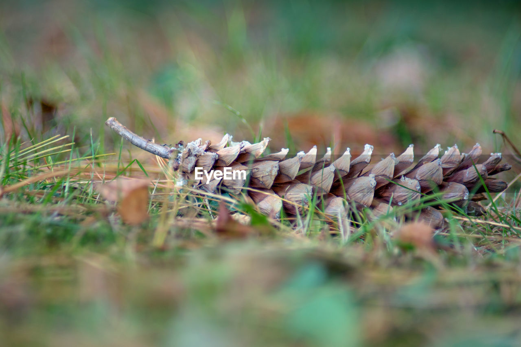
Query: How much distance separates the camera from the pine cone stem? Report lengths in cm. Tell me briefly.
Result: Approximately 21.3 centimetres.
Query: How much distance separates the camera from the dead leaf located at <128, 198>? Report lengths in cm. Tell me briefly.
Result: Approximately 17.4 centimetres.
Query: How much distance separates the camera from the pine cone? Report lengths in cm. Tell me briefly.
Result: Approximately 22.0 centimetres.
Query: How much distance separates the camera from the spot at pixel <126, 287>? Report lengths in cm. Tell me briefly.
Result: Approximately 14.7 centimetres.
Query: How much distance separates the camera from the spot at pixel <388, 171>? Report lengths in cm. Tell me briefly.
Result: Approximately 21.8 centimetres.
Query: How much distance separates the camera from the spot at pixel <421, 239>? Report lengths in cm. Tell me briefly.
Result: Approximately 16.8 centimetres.
